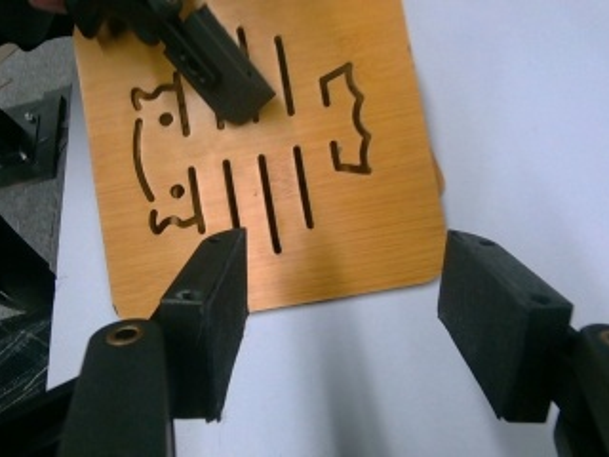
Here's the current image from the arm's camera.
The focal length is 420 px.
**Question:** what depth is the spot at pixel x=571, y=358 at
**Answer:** Looks like 6.6 centimeters.

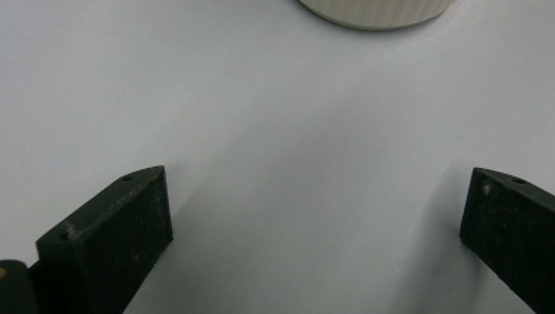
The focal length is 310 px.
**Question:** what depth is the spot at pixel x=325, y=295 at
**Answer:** Looks like 9.1 centimeters.

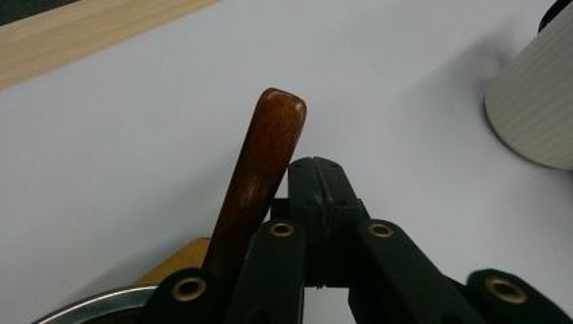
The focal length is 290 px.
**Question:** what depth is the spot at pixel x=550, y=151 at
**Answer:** Looks like 18.3 centimeters.

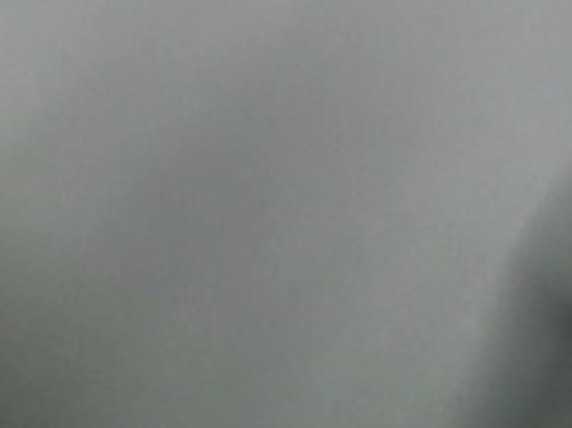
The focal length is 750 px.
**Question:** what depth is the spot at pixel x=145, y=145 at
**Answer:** Looks like 10.5 centimeters.

